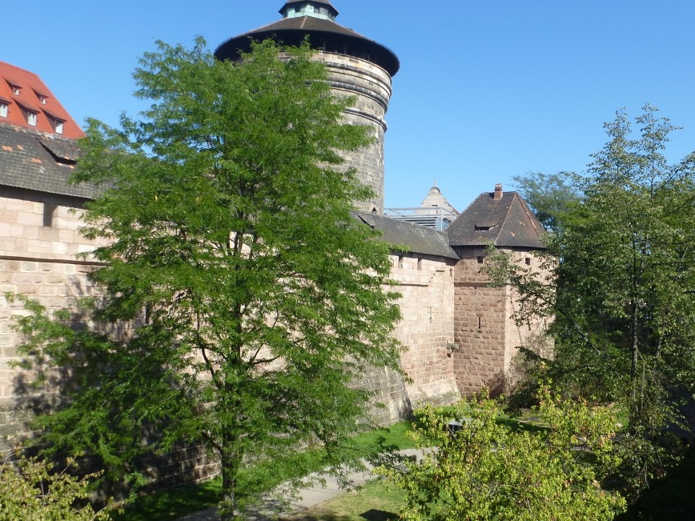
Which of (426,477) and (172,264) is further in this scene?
(172,264)

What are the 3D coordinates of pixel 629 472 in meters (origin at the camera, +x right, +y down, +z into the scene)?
(4.81, 3.61, 11.47)

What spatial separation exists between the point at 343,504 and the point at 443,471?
7.07 meters

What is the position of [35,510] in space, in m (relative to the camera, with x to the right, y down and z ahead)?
(-2.50, 2.00, 5.46)

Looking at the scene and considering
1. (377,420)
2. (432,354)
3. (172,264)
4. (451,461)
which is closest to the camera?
(451,461)

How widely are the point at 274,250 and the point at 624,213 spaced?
6.06 meters

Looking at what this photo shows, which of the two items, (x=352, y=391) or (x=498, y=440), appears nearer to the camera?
(x=498, y=440)

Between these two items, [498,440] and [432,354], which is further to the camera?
[432,354]

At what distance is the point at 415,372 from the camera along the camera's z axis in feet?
74.7

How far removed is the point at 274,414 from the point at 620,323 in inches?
285

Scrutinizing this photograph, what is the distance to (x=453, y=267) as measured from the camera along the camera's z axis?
25.6 metres

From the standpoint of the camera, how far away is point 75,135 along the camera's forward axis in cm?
3801

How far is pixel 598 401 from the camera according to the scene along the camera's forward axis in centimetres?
1256

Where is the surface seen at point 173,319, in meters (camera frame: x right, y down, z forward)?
(-2.39, 0.81, 9.28)

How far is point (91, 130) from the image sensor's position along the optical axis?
9.40 meters

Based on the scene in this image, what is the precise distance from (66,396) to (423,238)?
573 inches

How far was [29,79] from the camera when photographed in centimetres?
3805

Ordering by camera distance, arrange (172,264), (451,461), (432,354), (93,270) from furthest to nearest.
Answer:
(432,354), (93,270), (172,264), (451,461)

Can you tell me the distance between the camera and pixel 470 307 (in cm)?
2535

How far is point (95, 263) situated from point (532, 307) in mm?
9050

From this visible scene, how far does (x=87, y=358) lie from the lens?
977 centimetres

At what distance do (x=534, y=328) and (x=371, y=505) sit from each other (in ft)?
48.8

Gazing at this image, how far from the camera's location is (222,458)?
994 cm
